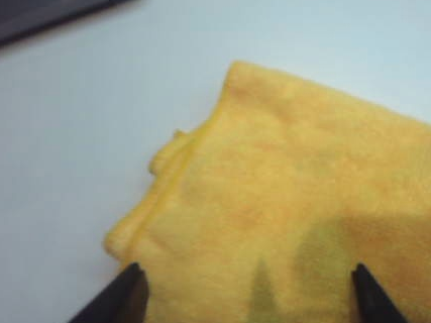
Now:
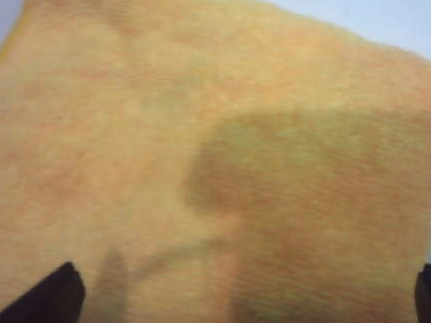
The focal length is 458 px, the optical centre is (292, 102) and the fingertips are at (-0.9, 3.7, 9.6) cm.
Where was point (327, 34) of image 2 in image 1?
[424, 130]
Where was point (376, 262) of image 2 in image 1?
out of view
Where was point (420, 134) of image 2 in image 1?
out of view
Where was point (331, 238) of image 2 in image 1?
out of view
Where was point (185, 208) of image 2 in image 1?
[330, 238]
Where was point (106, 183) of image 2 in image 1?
[276, 218]
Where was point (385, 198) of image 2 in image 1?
out of view
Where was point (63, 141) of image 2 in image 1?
[247, 189]
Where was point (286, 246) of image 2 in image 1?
[402, 270]
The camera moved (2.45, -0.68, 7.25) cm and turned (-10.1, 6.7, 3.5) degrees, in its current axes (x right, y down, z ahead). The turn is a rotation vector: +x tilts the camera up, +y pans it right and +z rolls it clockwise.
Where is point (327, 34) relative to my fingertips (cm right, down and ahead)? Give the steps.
In image 1: (424, 130)
Lens distortion: small
With the camera's turn undone = (424, 130) rotated by (10.1, -6.7, -3.5) degrees = (367, 43)
Disparity in x = 367 - 327 = 40 px
Pixels from centre = 367 - 292 = 75 px
Depth = (focal length × move right - pixels from centre × move ahead) / disparity = (458 × 2.45 - 75 × 7.25) / 40 = (1122.1 - 543.75) / 40 = 578.35 / 40 = 14.5 cm
Right of the camera = (x - centre x) × depth / focal length = (327 - 292) × 14.5 / 458 = 1.1 cm
Down from the camera = (y - centre y) × depth / focal length = (34 - 102) × 14.5 / 458 = -2.2 cm
Offset = (right, down, depth) - fingertips = (1.1, -2.2, 14.5) - (-0.9, 3.7, 9.6) = (2.0, -5.9, 4.9) cm
Between the fingers? no
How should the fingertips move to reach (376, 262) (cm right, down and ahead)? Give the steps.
In image 1: out of view, so can't triangulate
Depth by eye ≈ 11.6 cm
Right of the camera = (x - centre x) × depth / focal length = (376 - 292) × 11.6 / 458 = 2.1 cm
Down from the camera = (y - centre y) × depth / focal length = (262 - 102) × 11.6 / 458 = 4.1 cm
Offset = (right, down, depth) - fingertips = (2.1, 4.1, 11.6) - (-0.9, 3.7, 9.6) = (3.0, 0.4, 2.0) cm
Between the fingers? no
